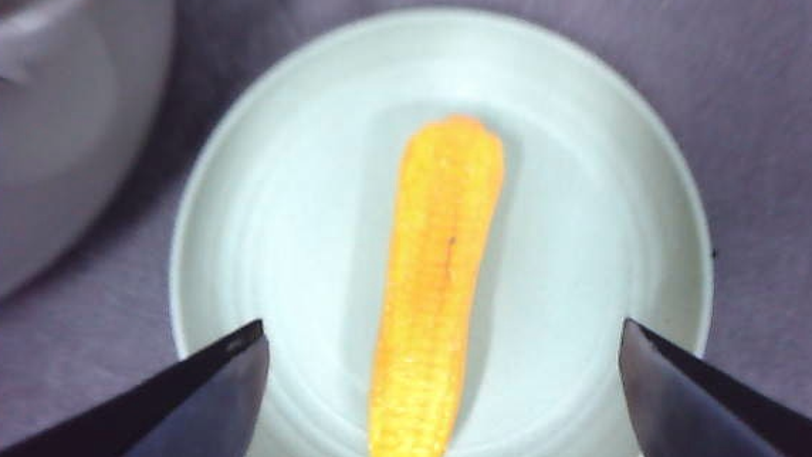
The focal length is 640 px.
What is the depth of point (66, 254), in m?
0.266
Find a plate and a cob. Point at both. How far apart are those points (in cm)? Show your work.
Plate: at (605, 172), depth ≈ 26.1 cm
Cob: at (436, 300), depth ≈ 22.1 cm
Offset across the image ≈ 8.3 cm
Depth offset = 26.1 - 22.1 = 4.0 cm
Total distance = sqrt(offset across the image^2 + depth offset^2) = sqrt(8.3^2 + 4.0^2) = 9.2 cm
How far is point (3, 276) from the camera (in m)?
0.219
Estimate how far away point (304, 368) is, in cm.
25.3
